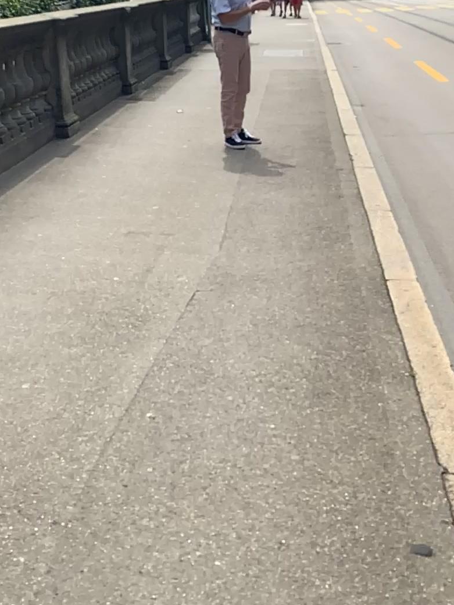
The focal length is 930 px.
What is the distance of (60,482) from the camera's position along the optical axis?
271cm

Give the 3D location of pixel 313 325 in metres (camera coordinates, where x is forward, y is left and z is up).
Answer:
(3.88, -0.36, -0.09)

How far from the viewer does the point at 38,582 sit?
2.28 metres

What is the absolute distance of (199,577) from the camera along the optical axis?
7.54ft

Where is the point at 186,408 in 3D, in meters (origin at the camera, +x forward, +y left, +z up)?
(3.16, 0.13, -0.35)

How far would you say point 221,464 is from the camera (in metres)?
2.81

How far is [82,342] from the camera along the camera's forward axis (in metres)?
3.65

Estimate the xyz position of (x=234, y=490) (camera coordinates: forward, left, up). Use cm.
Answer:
(267, -2, -52)

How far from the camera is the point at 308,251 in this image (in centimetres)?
489

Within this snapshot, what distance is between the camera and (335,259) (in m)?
4.78

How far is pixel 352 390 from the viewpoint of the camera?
329 centimetres

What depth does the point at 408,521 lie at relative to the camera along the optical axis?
2544 mm
